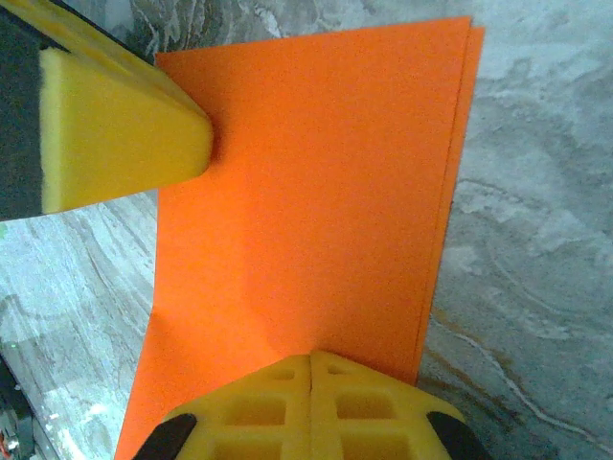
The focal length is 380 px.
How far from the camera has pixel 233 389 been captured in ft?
0.239

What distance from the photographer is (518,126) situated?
0.059 metres

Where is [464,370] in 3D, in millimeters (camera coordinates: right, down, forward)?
(30, 27, 71)

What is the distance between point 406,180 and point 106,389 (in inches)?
7.72

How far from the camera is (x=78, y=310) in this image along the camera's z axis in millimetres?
203

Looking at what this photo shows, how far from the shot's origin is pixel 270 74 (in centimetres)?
9.0

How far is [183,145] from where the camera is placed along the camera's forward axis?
9.4cm

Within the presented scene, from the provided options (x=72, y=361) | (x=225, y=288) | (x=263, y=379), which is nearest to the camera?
(x=263, y=379)

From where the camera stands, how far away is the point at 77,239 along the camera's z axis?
187 mm

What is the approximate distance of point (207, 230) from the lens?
11.5 cm

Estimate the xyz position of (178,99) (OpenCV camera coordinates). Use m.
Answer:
(-0.033, -0.034, 0.095)

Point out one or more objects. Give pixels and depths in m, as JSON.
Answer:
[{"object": "rectangle", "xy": [306, 192], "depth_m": 0.088}]

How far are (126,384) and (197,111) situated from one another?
0.465ft

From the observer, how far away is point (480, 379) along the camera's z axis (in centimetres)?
6.9

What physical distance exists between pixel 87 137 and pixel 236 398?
2.44 inches

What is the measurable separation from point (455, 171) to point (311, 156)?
32mm

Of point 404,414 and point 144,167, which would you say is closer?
point 404,414

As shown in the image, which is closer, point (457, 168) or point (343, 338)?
point (457, 168)
